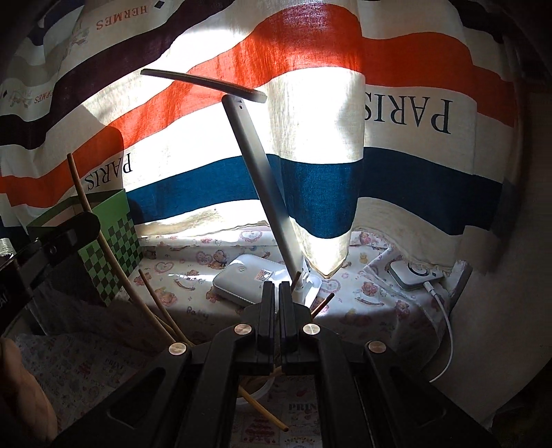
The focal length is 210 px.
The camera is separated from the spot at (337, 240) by 18.6 cm.
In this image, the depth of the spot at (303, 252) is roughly 21.8 cm.
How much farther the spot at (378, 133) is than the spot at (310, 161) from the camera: 4.6 cm.
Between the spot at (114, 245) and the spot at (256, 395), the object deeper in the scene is the spot at (114, 245).
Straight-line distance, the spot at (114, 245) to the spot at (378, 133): 38.6 cm.
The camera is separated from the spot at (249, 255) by 31.5 cm.
